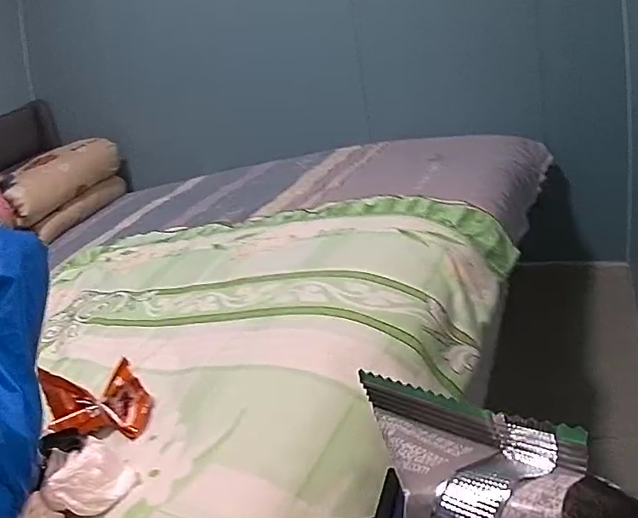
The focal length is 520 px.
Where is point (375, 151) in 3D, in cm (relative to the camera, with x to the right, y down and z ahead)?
(16.8, -34.3, 164.6)

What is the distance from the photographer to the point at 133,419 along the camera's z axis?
0.476 m

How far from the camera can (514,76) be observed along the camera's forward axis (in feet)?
4.943

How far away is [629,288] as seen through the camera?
4.623 feet

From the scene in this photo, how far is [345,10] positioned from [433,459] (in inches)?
70.72

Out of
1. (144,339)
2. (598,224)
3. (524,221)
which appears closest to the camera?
(144,339)

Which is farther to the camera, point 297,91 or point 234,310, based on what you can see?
point 297,91

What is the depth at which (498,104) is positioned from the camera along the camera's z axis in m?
1.564

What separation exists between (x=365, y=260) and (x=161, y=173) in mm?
1835

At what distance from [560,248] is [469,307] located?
121.5cm

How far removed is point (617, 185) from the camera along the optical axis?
148.1 cm

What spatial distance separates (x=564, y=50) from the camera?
1399mm

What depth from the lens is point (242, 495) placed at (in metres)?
0.339

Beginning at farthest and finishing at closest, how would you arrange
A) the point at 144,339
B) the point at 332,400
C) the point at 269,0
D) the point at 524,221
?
the point at 269,0, the point at 524,221, the point at 144,339, the point at 332,400

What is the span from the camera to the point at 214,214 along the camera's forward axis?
4.566 feet

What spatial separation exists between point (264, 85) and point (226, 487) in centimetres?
174.8

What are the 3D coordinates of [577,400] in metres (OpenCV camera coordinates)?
(0.574, 0.312, 1.038)

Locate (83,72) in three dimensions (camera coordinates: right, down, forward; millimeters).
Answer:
(-1185, -920, 2250)

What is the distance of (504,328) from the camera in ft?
4.585

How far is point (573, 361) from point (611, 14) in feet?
3.476

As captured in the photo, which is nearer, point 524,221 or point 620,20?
point 524,221

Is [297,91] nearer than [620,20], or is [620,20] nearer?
[620,20]

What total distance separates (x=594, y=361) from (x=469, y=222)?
0.592m
